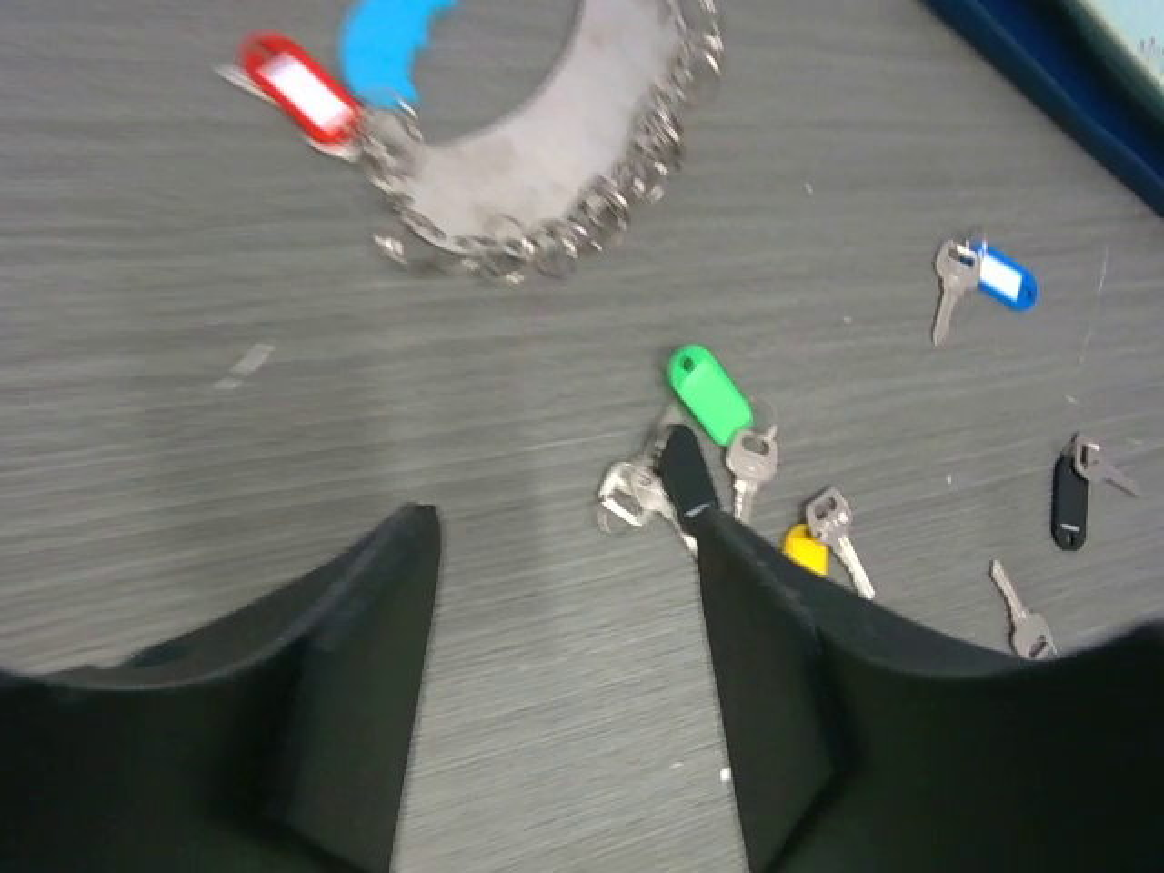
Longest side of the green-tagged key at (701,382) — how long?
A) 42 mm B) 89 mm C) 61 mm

A) 42 mm

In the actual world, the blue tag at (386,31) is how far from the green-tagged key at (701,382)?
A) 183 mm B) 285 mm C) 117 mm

A) 183 mm

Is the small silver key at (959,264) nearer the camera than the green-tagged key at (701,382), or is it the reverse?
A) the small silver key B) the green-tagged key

B) the green-tagged key

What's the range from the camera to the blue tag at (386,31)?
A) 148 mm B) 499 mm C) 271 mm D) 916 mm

C) 271 mm

